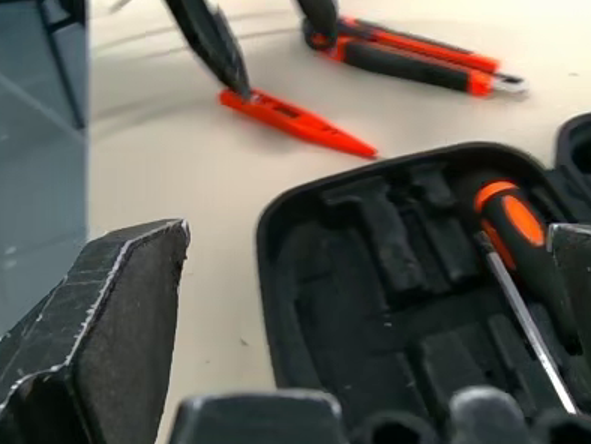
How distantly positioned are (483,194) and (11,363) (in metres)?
0.24

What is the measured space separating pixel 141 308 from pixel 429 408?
168 millimetres

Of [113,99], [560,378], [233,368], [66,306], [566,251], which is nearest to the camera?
[66,306]

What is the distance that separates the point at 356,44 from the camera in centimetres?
37.4

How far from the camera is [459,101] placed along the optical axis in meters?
0.36

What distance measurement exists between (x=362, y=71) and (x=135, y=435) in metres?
0.34

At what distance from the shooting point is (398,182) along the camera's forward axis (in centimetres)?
28.4

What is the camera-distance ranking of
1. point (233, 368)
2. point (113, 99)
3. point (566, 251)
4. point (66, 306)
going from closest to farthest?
point (66, 306), point (566, 251), point (233, 368), point (113, 99)

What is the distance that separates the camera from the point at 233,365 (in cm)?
25.6

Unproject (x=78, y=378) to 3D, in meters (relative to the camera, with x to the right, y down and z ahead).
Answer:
(-0.021, 0.016, 0.060)

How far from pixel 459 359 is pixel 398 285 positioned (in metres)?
0.04

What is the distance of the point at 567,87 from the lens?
14.03 inches

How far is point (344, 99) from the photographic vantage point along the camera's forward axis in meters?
0.37

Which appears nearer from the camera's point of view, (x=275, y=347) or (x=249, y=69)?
(x=275, y=347)

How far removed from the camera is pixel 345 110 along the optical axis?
14.27 inches

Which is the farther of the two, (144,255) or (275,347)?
(275,347)

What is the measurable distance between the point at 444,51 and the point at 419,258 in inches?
6.45

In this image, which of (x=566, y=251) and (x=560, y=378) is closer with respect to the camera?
(x=566, y=251)

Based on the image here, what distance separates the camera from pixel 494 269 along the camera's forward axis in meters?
0.25

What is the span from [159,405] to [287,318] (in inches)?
6.09

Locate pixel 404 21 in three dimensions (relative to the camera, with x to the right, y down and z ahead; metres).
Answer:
(0.079, -0.145, 0.426)

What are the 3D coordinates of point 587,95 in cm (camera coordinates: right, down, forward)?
(17.7, -7.7, 35.0)

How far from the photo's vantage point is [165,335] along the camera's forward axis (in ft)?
0.30
